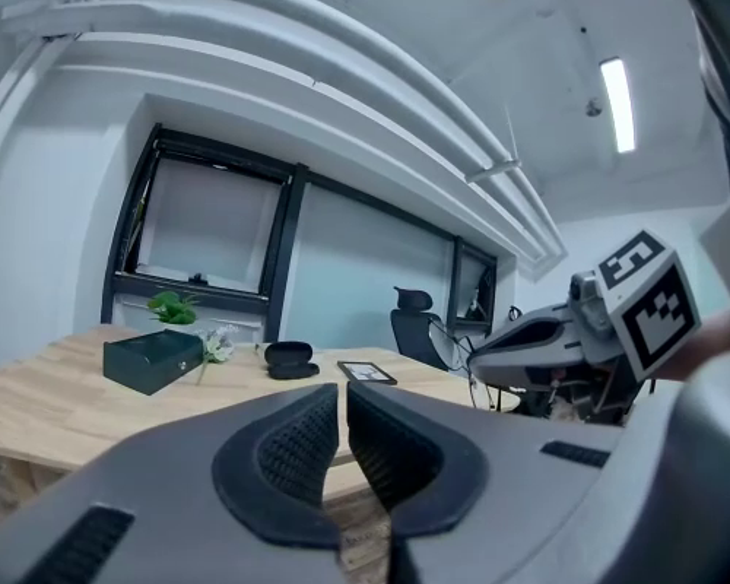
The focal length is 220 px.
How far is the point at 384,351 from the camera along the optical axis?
119.4 cm

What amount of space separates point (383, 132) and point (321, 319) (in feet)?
4.177

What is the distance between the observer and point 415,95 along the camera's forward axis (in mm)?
893

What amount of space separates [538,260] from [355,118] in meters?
3.640

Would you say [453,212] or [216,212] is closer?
[216,212]

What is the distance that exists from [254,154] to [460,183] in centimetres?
154.3

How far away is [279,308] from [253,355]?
0.487 m

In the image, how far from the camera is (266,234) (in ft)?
4.265

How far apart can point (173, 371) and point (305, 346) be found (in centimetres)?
41.5

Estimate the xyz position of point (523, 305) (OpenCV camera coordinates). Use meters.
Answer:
(2.263, 0.218, 2.828)

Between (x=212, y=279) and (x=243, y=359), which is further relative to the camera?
(x=212, y=279)

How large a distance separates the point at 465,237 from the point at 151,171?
2663 millimetres

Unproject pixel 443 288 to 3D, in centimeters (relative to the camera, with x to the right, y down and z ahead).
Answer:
(80.7, -3.4, 222.7)

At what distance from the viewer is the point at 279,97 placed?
0.859m

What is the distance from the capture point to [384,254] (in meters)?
1.756

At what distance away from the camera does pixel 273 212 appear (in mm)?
1299

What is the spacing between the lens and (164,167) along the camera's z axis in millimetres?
863

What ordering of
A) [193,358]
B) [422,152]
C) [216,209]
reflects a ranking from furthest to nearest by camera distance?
[422,152] → [216,209] → [193,358]

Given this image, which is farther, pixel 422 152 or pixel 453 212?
pixel 453 212

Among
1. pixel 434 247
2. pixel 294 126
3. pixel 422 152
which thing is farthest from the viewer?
pixel 434 247

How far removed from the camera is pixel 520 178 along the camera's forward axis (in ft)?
4.507

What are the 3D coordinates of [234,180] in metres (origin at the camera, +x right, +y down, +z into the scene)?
(-0.801, -0.693, 1.124)

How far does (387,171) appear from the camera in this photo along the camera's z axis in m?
1.311
